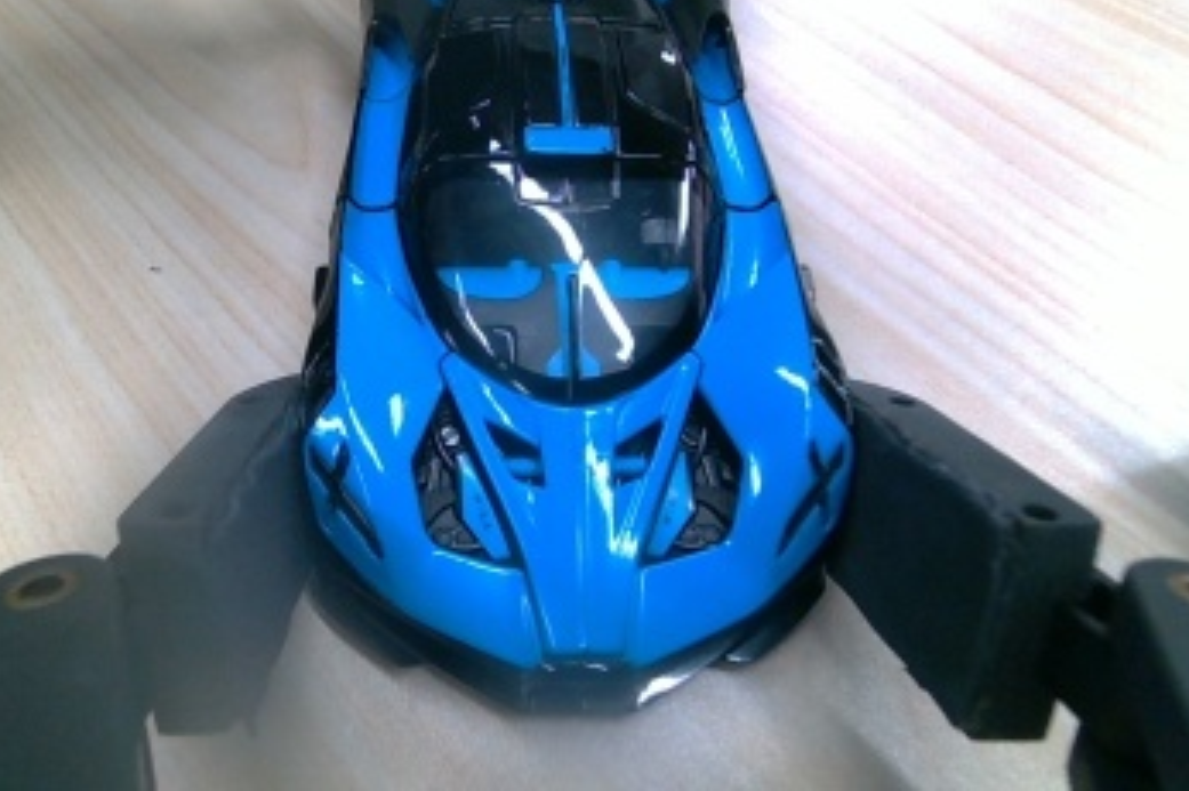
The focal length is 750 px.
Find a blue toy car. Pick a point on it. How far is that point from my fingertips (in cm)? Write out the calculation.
Where the fingertips would meet: pixel (557, 422), depth ≈ 11.2 cm
Blue toy car: pixel (577, 450), depth ≈ 7.8 cm
Ahead = object depth - fingertip depth = 7.8 - 11.2 = -3.4 cm
Right of the fingertips ≈ -0.1 cm
Down from the fingertips ≈ 0.1 cm
Straight-line distance = sqrt(ahead^2 + right^2 + down^2) = sqrt((-3.4)^2 + (-0.1)^2 + 0.1^2) = 3.4 cm
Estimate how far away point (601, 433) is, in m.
0.079
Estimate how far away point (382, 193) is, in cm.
9.3
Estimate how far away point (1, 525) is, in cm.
10.4
